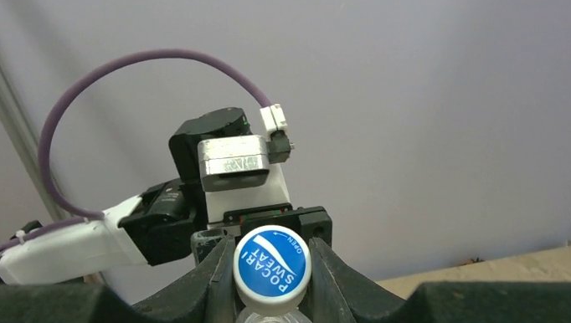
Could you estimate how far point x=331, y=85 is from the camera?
64.6 centimetres
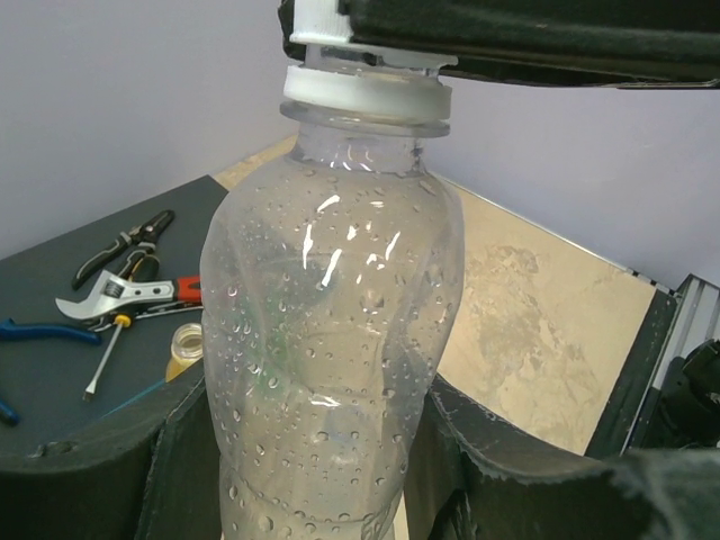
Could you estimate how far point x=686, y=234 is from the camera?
76.9 centimetres
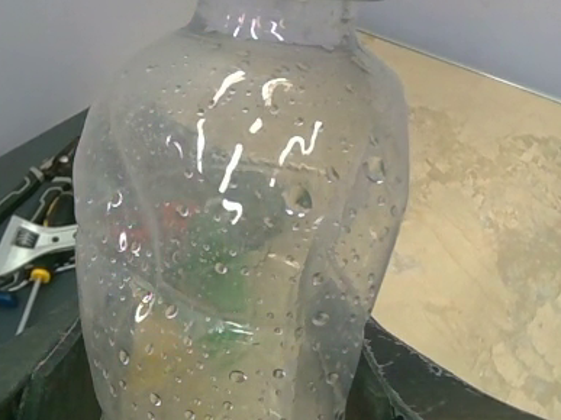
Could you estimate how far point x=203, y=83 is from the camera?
8.7 centimetres
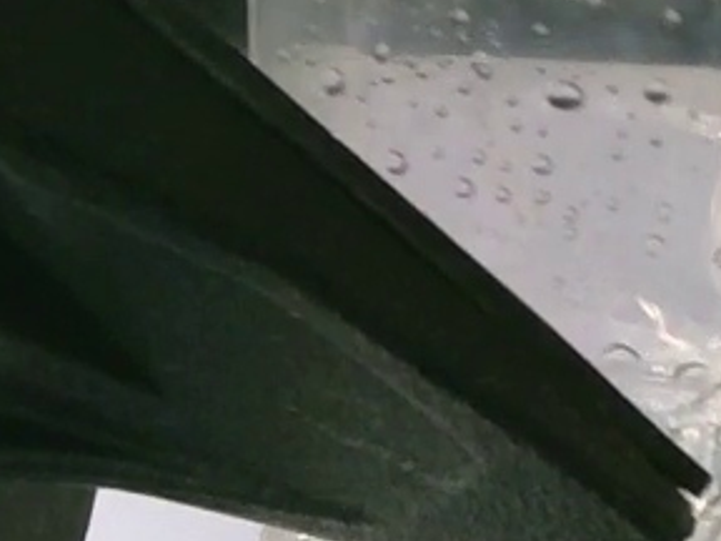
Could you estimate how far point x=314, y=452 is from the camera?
7.1 centimetres
